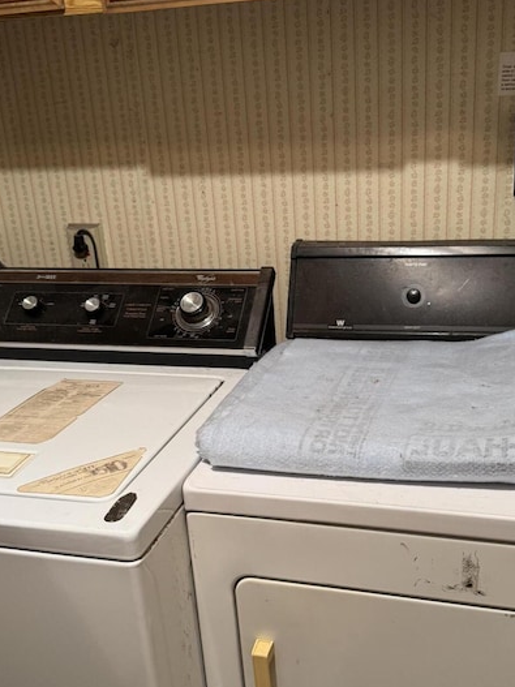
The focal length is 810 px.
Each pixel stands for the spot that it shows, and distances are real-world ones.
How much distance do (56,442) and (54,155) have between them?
798 millimetres

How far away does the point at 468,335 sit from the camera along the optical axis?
4.43 feet

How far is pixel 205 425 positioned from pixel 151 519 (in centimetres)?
16

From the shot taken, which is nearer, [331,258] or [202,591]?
[202,591]

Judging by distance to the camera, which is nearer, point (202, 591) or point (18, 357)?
point (202, 591)

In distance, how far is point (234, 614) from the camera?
106 centimetres

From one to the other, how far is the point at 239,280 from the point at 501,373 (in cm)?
52

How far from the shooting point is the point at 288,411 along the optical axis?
110 cm

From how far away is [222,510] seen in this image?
1016 mm

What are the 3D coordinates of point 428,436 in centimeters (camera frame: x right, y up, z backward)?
(21, -11, -99)

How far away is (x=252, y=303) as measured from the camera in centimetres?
143

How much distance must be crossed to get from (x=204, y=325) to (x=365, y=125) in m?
0.49

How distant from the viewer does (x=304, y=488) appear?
100 centimetres

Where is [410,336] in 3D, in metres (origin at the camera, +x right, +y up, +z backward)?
(0.26, 0.01, -1.38)

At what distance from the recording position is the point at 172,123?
1.64 metres

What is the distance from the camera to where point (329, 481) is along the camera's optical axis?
101 cm

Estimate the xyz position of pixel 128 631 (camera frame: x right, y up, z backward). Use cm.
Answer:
(-16, -35, -98)

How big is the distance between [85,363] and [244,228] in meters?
0.43

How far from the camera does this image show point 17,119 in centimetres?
174

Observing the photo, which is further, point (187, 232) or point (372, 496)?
point (187, 232)

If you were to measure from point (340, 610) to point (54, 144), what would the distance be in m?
1.18
